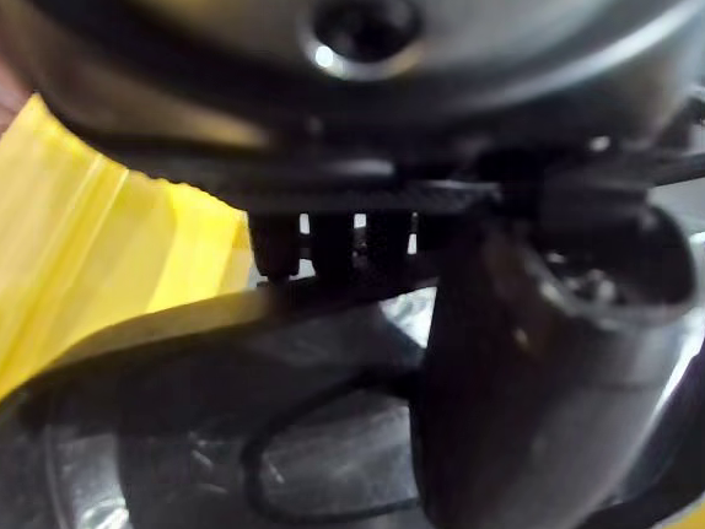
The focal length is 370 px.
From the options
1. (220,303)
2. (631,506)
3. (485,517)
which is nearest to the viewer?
(485,517)

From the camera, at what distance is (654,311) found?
4.2 cm

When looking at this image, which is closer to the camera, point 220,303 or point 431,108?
point 431,108

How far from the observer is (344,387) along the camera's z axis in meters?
0.080

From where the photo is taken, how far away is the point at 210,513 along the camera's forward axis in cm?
7.5

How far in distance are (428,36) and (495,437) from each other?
0.058 meters

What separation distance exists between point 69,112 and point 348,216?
0.169 ft

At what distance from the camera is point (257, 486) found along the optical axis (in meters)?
0.078

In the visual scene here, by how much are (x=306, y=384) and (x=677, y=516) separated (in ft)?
0.539

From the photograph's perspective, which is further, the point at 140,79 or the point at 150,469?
the point at 150,469

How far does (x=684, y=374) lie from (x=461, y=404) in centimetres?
12.7

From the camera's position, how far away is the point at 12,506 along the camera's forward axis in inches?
2.48

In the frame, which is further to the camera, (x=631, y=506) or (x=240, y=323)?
(x=631, y=506)

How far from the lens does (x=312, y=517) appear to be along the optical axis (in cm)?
8.2

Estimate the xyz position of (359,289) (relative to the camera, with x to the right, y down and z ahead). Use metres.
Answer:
(0.002, 0.006, 0.085)

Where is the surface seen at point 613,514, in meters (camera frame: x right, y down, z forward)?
(0.100, 0.096, 0.132)

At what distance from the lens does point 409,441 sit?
0.274ft

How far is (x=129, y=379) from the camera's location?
0.239ft

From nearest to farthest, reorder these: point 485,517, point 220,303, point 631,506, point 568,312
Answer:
point 568,312, point 485,517, point 220,303, point 631,506

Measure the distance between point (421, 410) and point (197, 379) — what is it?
4.8cm

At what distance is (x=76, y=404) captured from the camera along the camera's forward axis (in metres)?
0.070

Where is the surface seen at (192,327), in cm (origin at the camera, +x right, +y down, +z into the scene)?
(-3.4, 1.4, 7.9)
